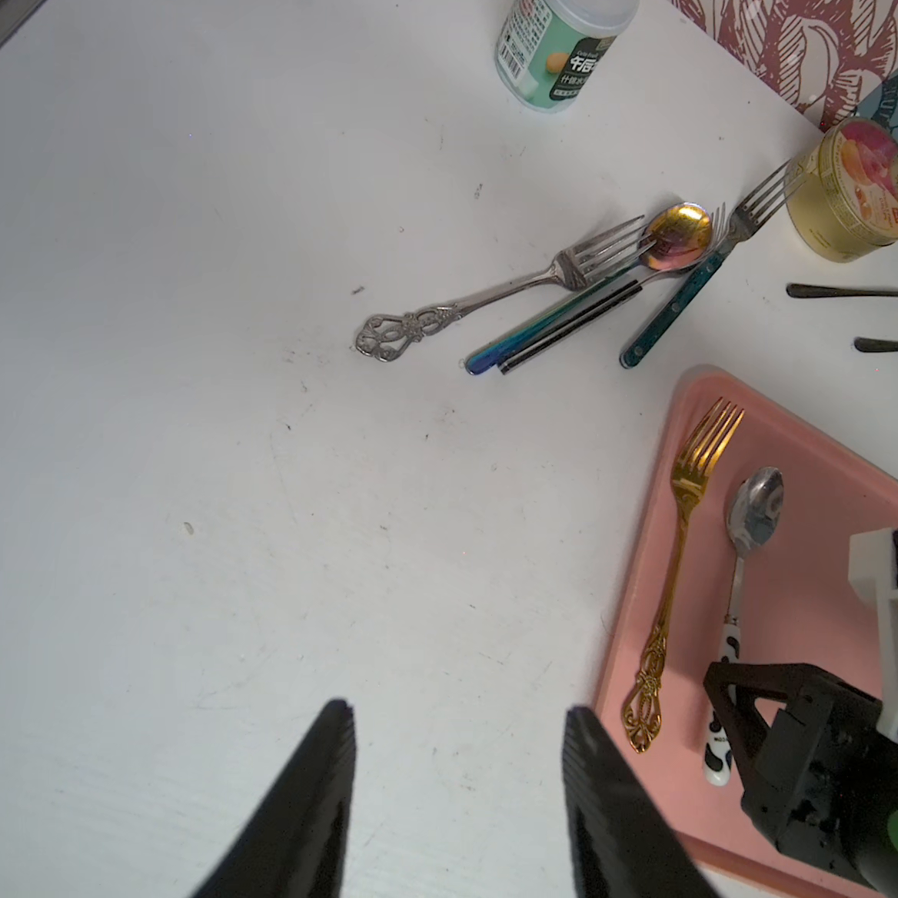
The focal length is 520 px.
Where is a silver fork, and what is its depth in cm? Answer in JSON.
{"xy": [603, 254], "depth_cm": 35.6}
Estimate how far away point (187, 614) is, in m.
0.240
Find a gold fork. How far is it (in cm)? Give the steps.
Position in the image: (711, 437)
Endpoints: (629, 739), (719, 398)
Apparent span = √((719 − 629)² + (739 − 398)²) = 353 px
True span ≈ 21.3 cm
Depth = focal length × true span / apparent span = 520 × 21.3 / 353 = 31.4 cm
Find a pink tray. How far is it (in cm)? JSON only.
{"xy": [834, 485], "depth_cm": 38.3}
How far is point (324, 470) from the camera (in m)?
0.271
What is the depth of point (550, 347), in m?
0.326
